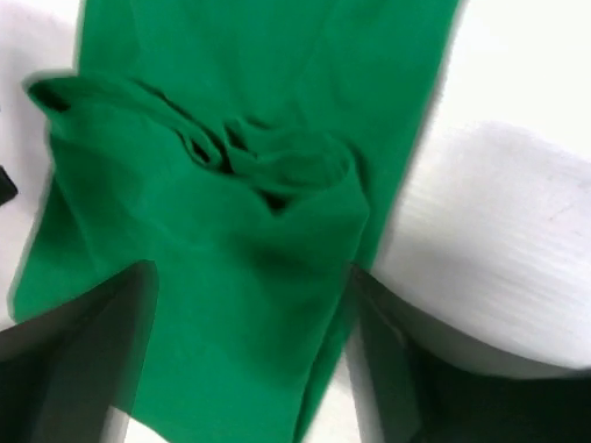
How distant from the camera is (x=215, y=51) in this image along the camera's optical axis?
8.43 inches

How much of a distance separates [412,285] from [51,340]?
16.5 cm

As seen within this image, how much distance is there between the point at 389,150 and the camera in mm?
194

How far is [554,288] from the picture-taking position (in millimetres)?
189

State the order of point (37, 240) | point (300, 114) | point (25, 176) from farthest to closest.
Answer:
1. point (25, 176)
2. point (37, 240)
3. point (300, 114)

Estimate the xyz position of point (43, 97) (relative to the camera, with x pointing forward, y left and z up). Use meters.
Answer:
(0.246, 0.142, 0.070)

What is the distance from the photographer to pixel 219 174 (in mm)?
218

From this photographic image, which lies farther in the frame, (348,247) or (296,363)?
(296,363)

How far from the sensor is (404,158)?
195 mm

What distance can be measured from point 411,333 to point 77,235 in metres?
0.229

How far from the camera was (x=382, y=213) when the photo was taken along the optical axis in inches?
8.04

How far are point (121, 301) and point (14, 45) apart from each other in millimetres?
256

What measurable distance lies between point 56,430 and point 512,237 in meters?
0.176

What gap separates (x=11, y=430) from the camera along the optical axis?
0.203 ft

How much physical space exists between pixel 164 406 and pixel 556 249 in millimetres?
222

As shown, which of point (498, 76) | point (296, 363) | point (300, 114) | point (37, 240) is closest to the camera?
point (498, 76)

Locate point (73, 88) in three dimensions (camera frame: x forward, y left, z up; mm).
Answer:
(242, 122, 73)

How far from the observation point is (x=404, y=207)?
205mm

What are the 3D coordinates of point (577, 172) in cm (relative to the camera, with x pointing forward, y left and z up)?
(17.7, -10.6, 1.8)

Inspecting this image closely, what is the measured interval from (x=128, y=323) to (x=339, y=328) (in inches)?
5.01

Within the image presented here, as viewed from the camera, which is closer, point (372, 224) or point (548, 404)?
point (548, 404)

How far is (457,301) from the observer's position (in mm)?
205

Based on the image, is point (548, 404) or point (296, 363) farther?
point (296, 363)
